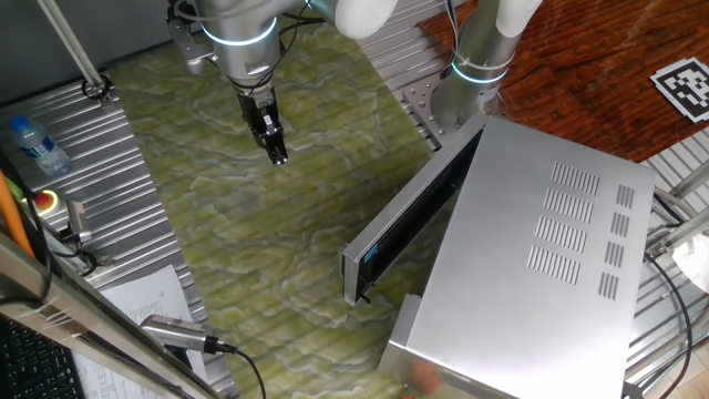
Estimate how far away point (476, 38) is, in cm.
99.5
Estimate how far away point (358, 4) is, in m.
0.611
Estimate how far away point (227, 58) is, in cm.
70.7
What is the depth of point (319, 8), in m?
0.645
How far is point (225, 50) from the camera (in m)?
0.702
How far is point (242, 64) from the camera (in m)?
0.716
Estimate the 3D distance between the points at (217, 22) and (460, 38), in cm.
56.3
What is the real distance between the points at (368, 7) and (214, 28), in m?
0.203
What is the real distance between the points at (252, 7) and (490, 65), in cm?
57.1
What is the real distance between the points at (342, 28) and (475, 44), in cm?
45.7
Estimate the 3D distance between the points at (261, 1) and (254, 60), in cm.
9.4
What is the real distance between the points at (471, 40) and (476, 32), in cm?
2.3
